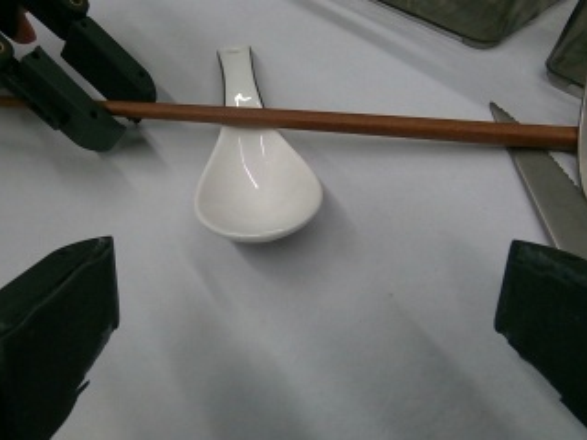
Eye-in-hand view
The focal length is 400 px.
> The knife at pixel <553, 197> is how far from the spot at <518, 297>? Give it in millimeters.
It's about 79 mm.
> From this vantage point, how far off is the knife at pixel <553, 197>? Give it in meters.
The knife at pixel <553, 197> sits about 0.142 m away.
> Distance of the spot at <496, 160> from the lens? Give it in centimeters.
The depth is 15.4 cm.
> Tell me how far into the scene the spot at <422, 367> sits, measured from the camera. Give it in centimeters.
I'd say 11.3 cm.
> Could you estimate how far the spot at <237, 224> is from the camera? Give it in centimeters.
Around 12.6 cm.
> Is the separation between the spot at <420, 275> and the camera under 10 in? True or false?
True.
